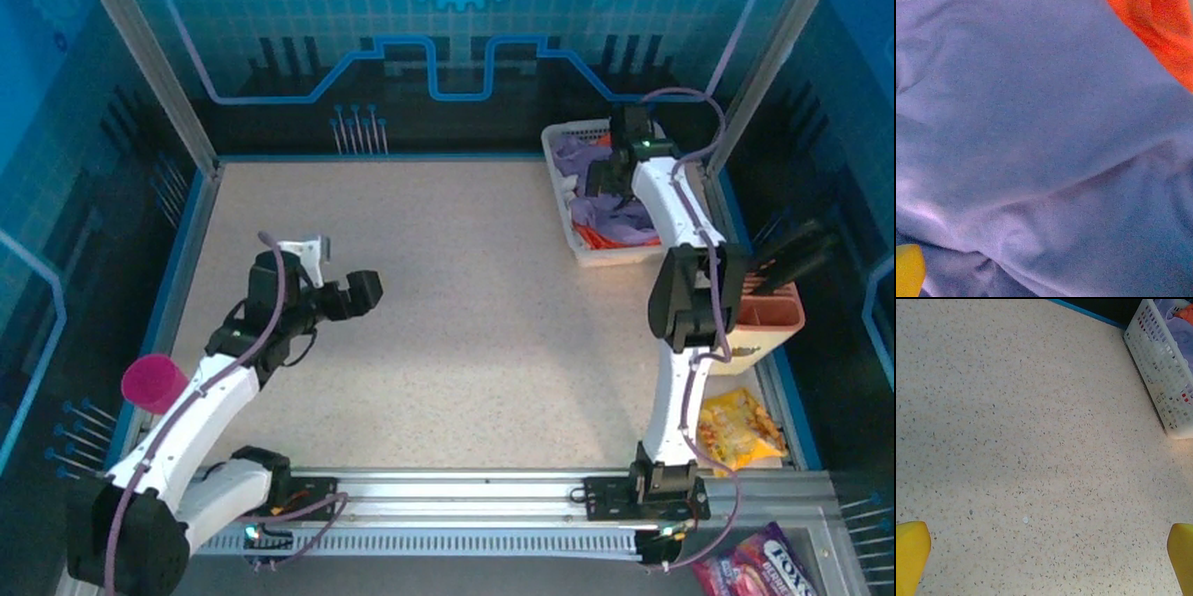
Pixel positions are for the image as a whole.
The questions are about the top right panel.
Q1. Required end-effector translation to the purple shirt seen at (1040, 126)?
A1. Roughly 0.8 centimeters left, 3.0 centimeters up and 4.7 centimeters forward.

